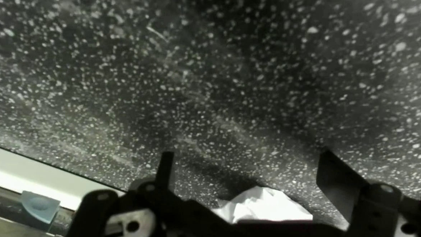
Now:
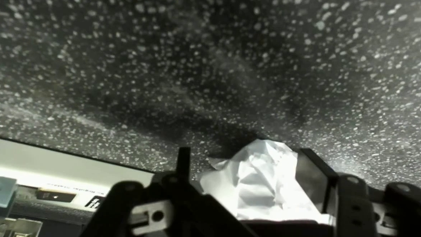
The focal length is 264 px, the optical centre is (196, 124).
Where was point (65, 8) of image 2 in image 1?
[115, 84]
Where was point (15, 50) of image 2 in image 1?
[79, 107]
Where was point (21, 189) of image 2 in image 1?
[61, 211]
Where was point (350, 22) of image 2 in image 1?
[313, 103]
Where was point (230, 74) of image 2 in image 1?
[229, 132]
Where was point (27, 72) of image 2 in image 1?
[84, 121]
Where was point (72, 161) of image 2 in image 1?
hidden
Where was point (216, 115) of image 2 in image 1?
[221, 162]
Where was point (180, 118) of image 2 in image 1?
[192, 162]
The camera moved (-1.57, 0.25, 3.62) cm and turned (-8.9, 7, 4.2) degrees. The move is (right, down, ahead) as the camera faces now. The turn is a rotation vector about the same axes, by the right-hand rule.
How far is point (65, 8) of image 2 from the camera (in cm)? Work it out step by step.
Match in image 1: (115, 84)
Lens distortion: small
Without the rotation = (115, 84) rotated by (8.9, -7, -4.2) degrees = (70, 46)
Parallax in y = 46 − 8 = 38 px
Pixels from centre = 46 − 124 = -78 px
Depth = (focal length × move down − pixels from centre × move ahead) ÷ parallax = (264 × 0.25 − (-78) × 3.62) ÷ 38 = (66 − (-282.36)) ÷ 38 = 348.36 ÷ 38 = 9.2 cm
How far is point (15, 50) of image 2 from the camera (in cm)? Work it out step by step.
Match in image 1: (79, 107)
Lens distortion: small
Without the rotation = (79, 107) rotated by (8.9, -7, -4.2) degrees = (32, 73)
Parallax in y = 73 − 50 = 23 px
Pixels from centre = 73 − 124 = -51 px
Depth = (focal length × move down − pixels from centre × move ahead) ÷ parallax = (264 × 0.25 − (-51) × 3.62) ÷ 23 = (66 − (-184.62)) ÷ 23 = 250.62 ÷ 23 = 10.9 cm
